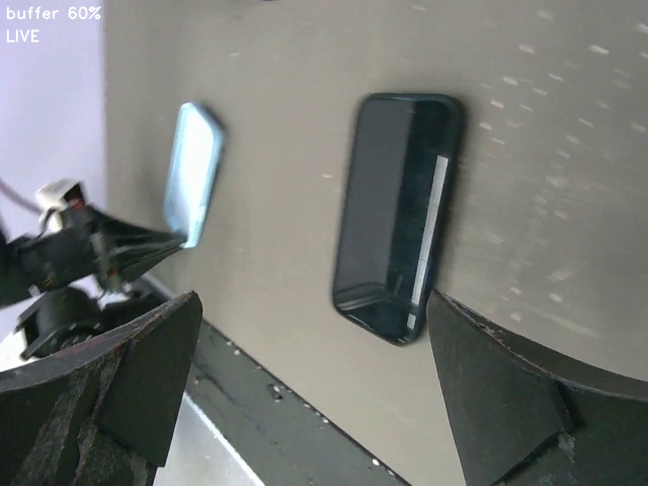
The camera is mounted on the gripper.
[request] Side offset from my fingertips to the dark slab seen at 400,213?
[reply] Roughly 50 millimeters to the right for the dark slab seen at 400,213.
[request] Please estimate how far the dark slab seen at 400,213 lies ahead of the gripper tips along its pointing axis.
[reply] 88 millimeters along the approach axis.
